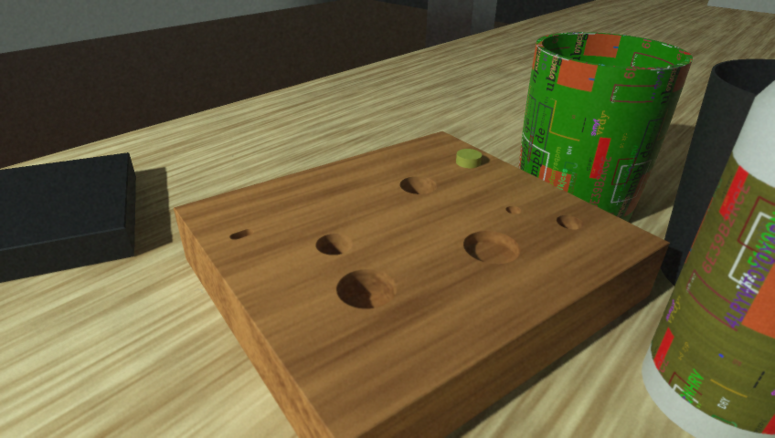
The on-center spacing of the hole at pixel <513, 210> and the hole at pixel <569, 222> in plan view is 3.2 cm.
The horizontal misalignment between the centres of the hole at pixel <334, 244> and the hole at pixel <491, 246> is 8.3 cm.
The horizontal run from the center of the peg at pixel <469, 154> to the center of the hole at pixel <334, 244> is 13.0 cm.
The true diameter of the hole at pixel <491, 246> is 3.0 cm.
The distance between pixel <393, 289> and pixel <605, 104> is 16.8 cm.
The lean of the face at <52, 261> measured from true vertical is 0°.
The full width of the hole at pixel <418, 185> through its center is 2.4 cm.
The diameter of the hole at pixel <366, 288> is 2.8 cm.
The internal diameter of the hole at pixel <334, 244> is 2.0 cm.
